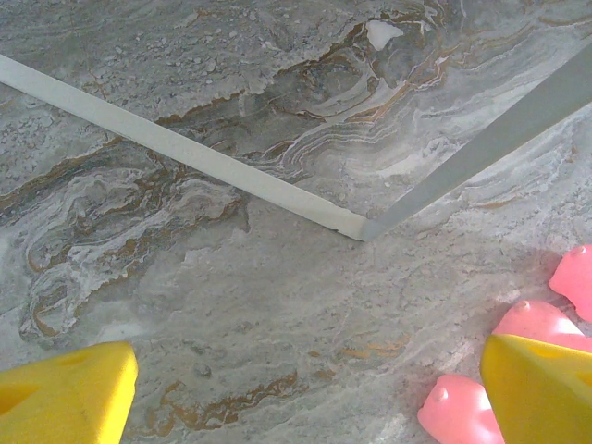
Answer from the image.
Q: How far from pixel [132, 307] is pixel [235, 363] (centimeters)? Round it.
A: about 5 centimeters
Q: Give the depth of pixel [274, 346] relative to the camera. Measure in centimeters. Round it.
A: about 16 centimeters
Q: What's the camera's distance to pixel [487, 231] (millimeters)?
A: about 185 millimeters
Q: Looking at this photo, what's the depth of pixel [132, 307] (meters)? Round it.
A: about 0.15 meters
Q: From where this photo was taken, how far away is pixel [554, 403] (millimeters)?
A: about 67 millimeters
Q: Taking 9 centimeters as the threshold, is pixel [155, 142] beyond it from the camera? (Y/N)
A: Y
